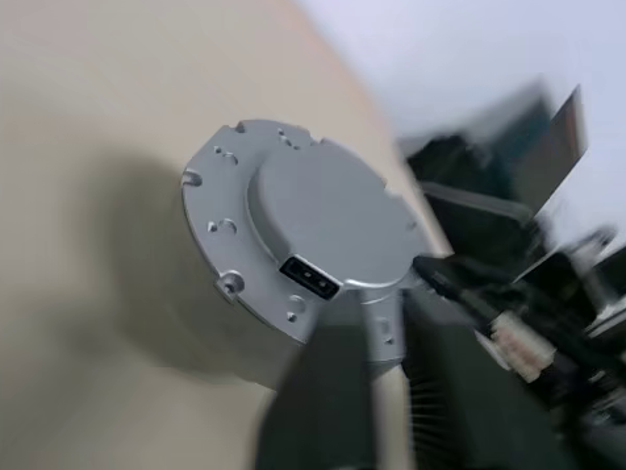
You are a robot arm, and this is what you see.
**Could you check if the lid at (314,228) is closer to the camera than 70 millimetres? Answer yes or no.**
no

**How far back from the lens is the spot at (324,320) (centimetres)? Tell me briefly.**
Along the camera's viewing axis, the spot at (324,320) is 8.5 centimetres out.

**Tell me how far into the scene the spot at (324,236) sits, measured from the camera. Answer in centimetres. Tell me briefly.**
The camera is separated from the spot at (324,236) by 16.7 centimetres.

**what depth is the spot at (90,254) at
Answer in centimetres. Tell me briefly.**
The estimated depth of the spot at (90,254) from the camera is 16.6 centimetres.

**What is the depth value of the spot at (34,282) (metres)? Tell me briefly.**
From where the picture was taken, the spot at (34,282) is about 0.142 metres away.

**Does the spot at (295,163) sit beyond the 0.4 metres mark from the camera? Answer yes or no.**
no

